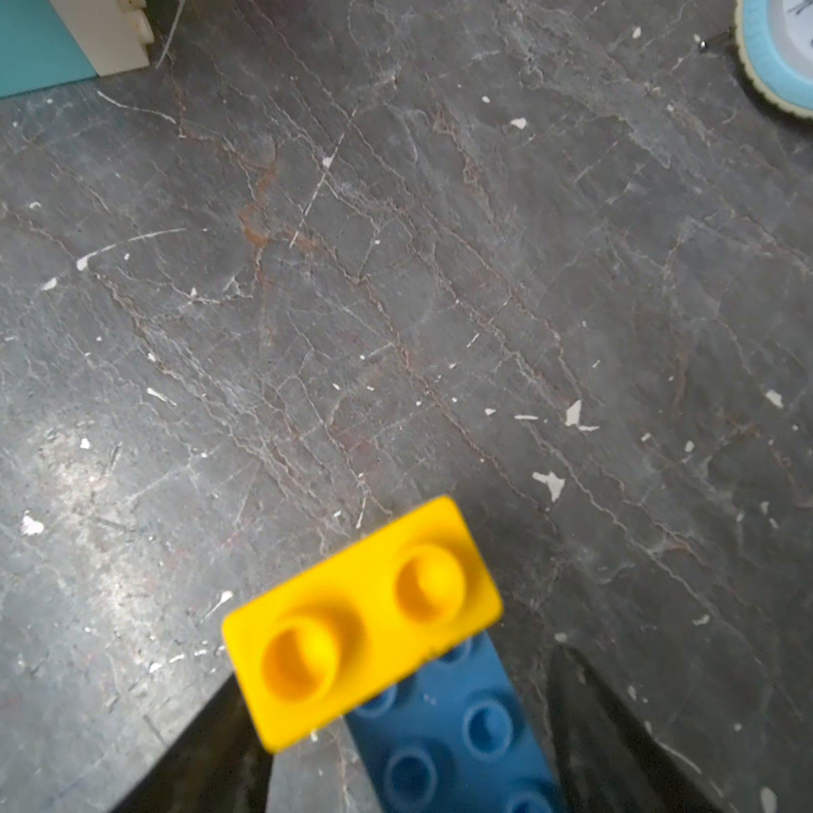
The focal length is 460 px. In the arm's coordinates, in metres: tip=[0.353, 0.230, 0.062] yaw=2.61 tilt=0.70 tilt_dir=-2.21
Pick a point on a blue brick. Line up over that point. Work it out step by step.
Blue brick: at (452, 755)
Where the gripper would land: (423, 666)
Error right in the picture ≈ 0.004 m
Error up in the picture ≈ -0.011 m
Picture right, in the arm's axes = (cos(yaw), sin(yaw)) = (cos(2.61), sin(2.61)) = (-0.862, 0.507)
Picture up, in the arm's axes = (-sin(yaw), cos(yaw)) = (-0.507, -0.862)
Move = error right · picture right + error up · picture up = 0.004 · (-0.862, 0.507) + (-0.011) · (-0.507, -0.862) = (0.002, 0.012) m
Target = tip + move = (0.353, 0.230) + (0.002, 0.012) = (0.355, 0.242) m
Distance to move = √(0.002² + 0.012²) = 0.012 m
Lined up before the move (within 0.02 m)? 0.012 < 0.02, so yes
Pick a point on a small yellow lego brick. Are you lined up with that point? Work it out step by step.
Small yellow lego brick: at (343, 631)
Where the gripper would land: (423, 666)
Error right in the picture ≈ -0.015 m
Error up in the picture ≈ 0.016 m
Picture right, in the arm's axes = (cos(yaw), sin(yaw)) = (cos(2.61), sin(2.61)) = (-0.862, 0.507)
Picture up, in the arm's axes = (-sin(yaw), cos(yaw)) = (-0.507, -0.862)
Move = error right · picture right + error up · picture up = -0.015 · (-0.862, 0.507) + 0.016 · (-0.507, -0.862) = (0.005, -0.021) m
Target = tip + move = (0.353, 0.230) + (0.005, -0.021) = (0.358, 0.209) m
Distance to move = √(0.005² + (-0.021)²) = 0.022 m
Lined up (within 0.02 m)? 0.022 ≥ 0.02, so no
